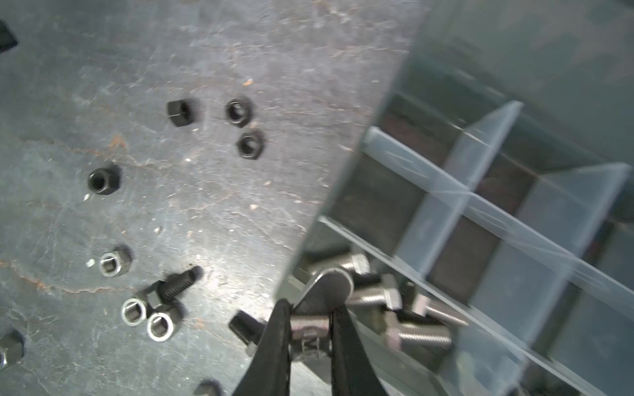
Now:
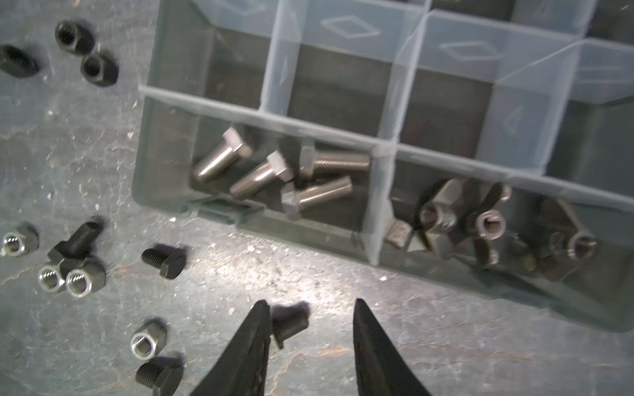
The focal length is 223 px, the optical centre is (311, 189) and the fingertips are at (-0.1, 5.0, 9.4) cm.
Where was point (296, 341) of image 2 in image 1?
out of view
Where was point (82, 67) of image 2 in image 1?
[239, 142]
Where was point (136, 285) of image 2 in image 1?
[207, 343]
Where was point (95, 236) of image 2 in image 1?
[189, 285]
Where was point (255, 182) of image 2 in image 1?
[363, 300]
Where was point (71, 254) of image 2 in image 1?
[166, 298]
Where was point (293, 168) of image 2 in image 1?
[402, 304]
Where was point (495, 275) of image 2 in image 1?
out of view
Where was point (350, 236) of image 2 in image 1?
[426, 374]
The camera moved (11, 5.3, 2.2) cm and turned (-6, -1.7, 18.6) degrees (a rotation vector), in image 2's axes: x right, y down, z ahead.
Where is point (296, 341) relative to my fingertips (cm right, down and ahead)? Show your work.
In image 1: out of view, so can't triangulate
Depth by eye ~ 18.7 cm
Right of the camera ~ -1.3 cm
Down from the camera ~ 12.0 cm
Offset = (right, down, depth) - fingertips = (-1.3, 12.0, 18.7) - (-0.1, 5.0, 9.4) = (-1.2, 7.0, 9.3) cm
Is that point where the fingertips would close? no
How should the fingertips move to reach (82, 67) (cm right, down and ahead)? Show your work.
In image 1: (239, 142)
Lens distortion: small
Without the rotation = (239, 142) rotated by (6, 1.7, -18.6) degrees = (230, 143)
Shift in x = 230 - 82 = 148 px
Pixels from centre = 230 - 311 = -81 px
Depth = (focal length * move right - pixels from centre * move ahead) / shift = (223 * 11 - (-81) * 2.2) / 148 = (2453 - (-178.2)) / 148 = 2631.2 / 148 = 17.8 cm
Right of the camera ~ -18.4 cm
Down from the camera ~ -9.2 cm
Offset = (right, down, depth) - fingertips = (-18.4, -9.2, 17.8) - (-0.1, 5.0, 9.4) = (-18.3, -14.2, 8.4) cm
Is that point where the fingertips would close? no
